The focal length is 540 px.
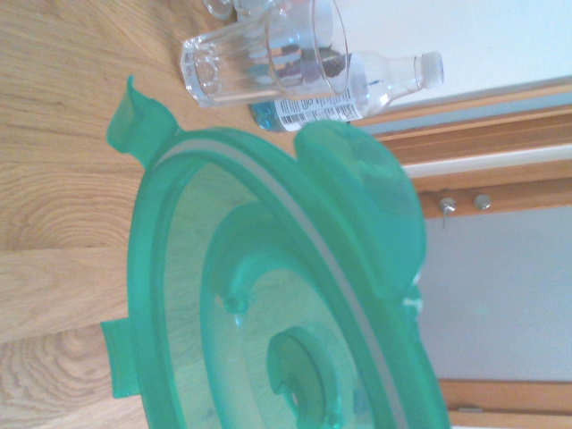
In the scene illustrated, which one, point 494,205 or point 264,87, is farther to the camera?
point 494,205

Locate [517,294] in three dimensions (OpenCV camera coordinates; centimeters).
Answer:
(57.8, 21.4, 137.5)

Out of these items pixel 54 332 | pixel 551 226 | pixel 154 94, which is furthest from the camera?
pixel 551 226

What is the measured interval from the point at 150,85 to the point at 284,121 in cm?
18.8

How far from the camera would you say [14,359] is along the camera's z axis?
31.6 centimetres

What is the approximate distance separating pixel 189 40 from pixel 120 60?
9.8cm

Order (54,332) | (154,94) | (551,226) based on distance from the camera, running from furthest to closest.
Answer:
(551,226) > (154,94) > (54,332)

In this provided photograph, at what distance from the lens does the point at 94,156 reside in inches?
15.50

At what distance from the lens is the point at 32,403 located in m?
0.324

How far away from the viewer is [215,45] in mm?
490

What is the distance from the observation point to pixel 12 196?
1.085 feet

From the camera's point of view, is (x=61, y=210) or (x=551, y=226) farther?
(x=551, y=226)

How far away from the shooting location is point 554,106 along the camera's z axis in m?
1.033

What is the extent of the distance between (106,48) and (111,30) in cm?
1.8

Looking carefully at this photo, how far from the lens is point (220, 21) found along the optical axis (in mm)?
579

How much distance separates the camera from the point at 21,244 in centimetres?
33.1

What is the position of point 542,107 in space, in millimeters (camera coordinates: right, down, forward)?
(483, -193, 1036)

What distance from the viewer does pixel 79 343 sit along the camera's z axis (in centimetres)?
36.0

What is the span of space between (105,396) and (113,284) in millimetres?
76

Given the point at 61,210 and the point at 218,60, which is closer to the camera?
the point at 61,210

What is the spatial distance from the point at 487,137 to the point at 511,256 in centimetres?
38.4

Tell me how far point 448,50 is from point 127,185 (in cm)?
66.6

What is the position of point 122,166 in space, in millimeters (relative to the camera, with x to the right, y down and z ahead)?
(-126, -33, 418)
